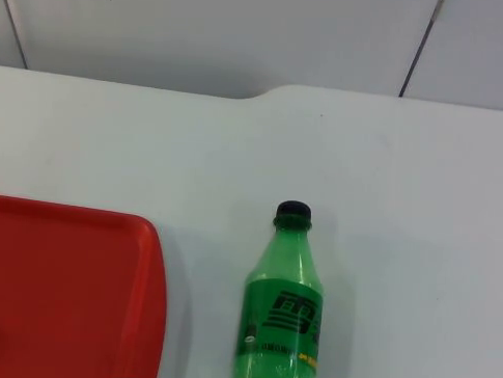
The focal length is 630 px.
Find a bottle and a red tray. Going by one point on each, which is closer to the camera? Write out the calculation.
Bottle: at (280, 321), depth: about 45.9 cm
Red tray: at (20, 305), depth: about 53.2 cm
Comparison: 45.9 < 53.2
Closer to the camera: bottle
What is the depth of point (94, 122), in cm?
62.8
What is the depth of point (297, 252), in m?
0.500
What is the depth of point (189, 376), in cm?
50.1
